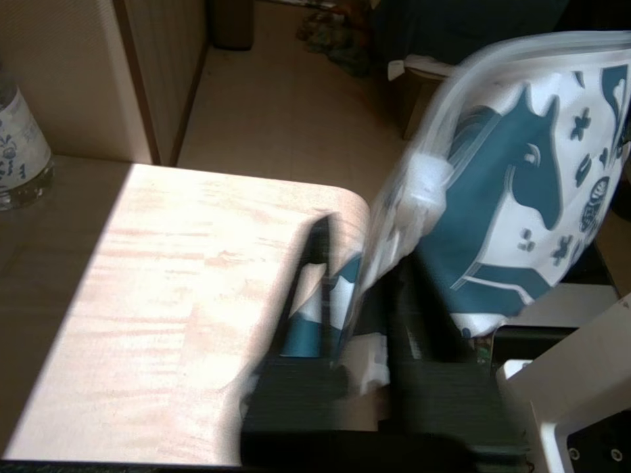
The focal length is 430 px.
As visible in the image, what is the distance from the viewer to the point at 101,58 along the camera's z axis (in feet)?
0.923

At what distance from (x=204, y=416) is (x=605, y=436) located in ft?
1.159

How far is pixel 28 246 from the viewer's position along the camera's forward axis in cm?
30.0

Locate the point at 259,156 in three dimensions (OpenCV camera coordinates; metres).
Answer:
(-0.185, -0.267, 1.447)

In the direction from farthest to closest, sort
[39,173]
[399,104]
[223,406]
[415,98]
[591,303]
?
[399,104]
[415,98]
[591,303]
[39,173]
[223,406]

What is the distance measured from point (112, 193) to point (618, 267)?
1.536 meters

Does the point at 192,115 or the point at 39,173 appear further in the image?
the point at 192,115

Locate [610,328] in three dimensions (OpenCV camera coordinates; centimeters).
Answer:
(17.9, 5.6, 25.5)

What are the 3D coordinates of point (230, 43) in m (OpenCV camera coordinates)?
(-0.353, -0.807, 1.798)

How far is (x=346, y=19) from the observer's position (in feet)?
6.729

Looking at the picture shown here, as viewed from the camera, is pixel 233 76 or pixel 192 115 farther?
pixel 233 76

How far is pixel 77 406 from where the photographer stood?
0.241m

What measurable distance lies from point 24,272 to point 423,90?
1.350 m

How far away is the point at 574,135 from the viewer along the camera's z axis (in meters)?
0.141

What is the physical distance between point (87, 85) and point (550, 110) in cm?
29.3

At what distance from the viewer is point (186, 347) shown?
0.269 meters

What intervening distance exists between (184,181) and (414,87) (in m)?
1.277

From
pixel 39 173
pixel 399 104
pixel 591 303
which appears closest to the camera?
pixel 39 173

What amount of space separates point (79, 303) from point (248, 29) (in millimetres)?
1792

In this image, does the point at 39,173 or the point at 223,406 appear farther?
the point at 39,173

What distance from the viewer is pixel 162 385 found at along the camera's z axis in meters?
0.254

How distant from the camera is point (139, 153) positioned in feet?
1.151

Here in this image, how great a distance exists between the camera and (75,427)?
0.235 metres
